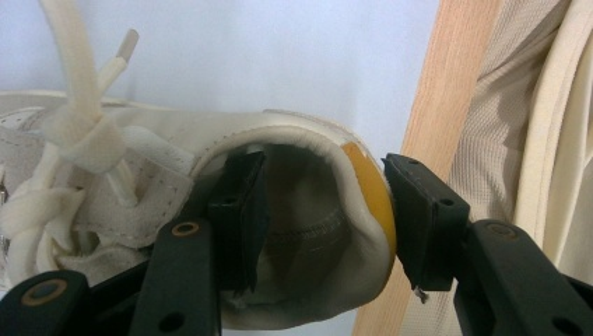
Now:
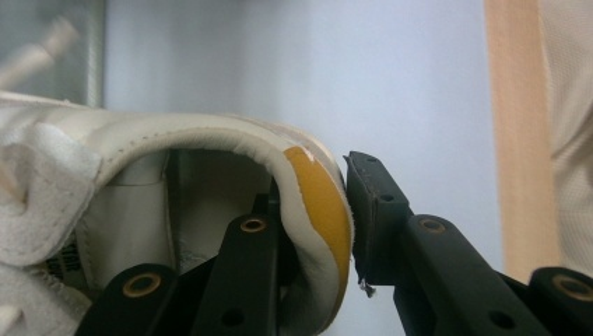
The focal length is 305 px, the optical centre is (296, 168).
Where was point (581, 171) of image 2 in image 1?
[496, 99]
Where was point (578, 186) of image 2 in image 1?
[488, 113]
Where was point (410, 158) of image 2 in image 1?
[334, 16]
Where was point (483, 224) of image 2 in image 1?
[392, 118]
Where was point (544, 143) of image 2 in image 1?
[482, 48]
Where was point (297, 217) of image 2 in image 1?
moved
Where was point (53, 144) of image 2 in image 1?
moved
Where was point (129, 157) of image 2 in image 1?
moved
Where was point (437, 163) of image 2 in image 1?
[364, 30]
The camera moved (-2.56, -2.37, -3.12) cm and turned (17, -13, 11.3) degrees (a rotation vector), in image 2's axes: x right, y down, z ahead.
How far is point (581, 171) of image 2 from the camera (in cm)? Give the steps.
In image 1: (496, 99)
Lens distortion: small
Corrected for the turn = (496, 99) rotated by (-17, 13, -11.3) degrees = (588, 135)
Shift in y = 135 - 171 = -36 px
Pixels from centre = 135 - 168 = -33 px
Depth = (focal length · move down - pixels from centre · move ahead) / shift = (305 · (-2.37) - (-33) · (-3.12)) / (-36) = (-722.85 - 102.96) / (-36) = -825.81 / (-36) = 22.9 cm
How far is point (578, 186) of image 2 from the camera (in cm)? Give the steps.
In image 1: (488, 113)
Lens distortion: small
Corrected for the turn = (488, 113) rotated by (-17, 13, -11.3) degrees = (585, 152)
Shift in y = 152 - 186 = -34 px
Pixels from centre = 152 - 168 = -16 px
Depth = (focal length · move down - pixels from centre · move ahead) / shift = (305 · (-2.37) - (-16) · (-3.12)) / (-34) = (-722.85 - 49.92) / (-34) = -772.77 / (-34) = 22.7 cm
